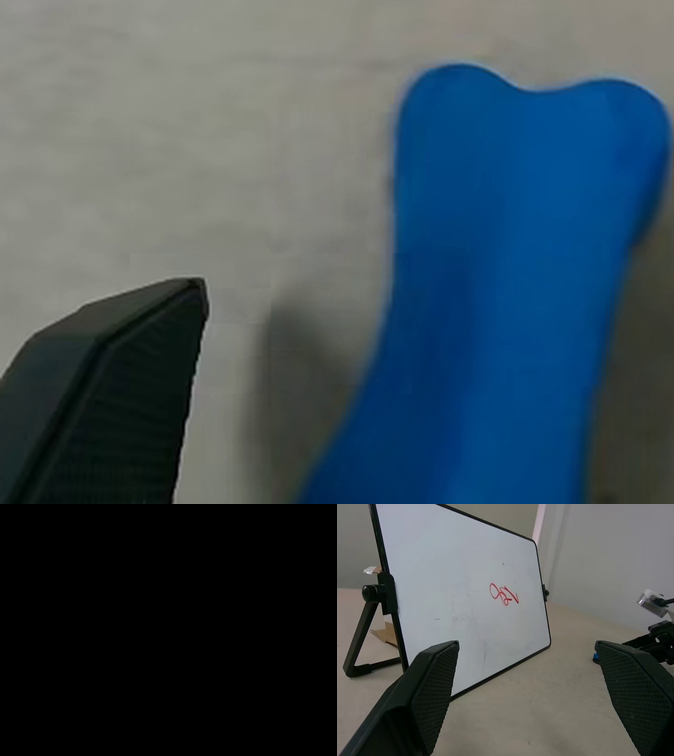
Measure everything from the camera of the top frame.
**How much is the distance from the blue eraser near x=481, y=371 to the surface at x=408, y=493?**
Around 0.6in.

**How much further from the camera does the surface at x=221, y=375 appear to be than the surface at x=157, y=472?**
My estimate is 1.3in.

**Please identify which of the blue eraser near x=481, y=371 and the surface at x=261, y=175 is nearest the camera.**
Pretty sure it's the blue eraser near x=481, y=371.

